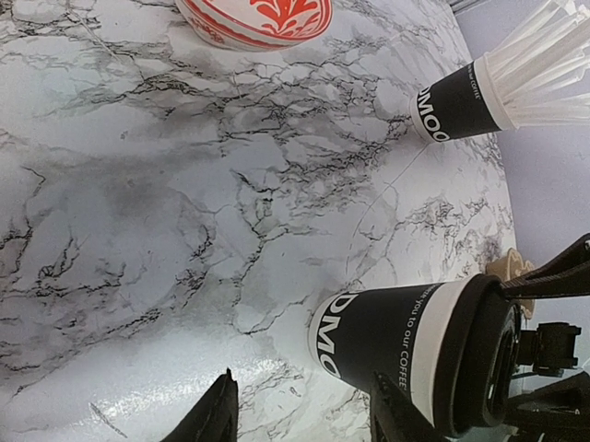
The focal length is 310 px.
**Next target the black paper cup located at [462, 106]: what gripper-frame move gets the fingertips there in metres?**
Roughly 0.162 m to the right, 0.086 m up and 0.236 m forward.

